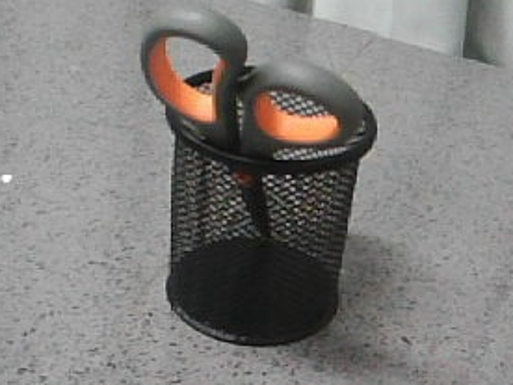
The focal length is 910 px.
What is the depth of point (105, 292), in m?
0.419
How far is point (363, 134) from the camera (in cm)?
35.5
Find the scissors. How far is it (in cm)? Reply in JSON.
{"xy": [235, 125], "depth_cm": 33.3}
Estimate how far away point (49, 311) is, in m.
0.402
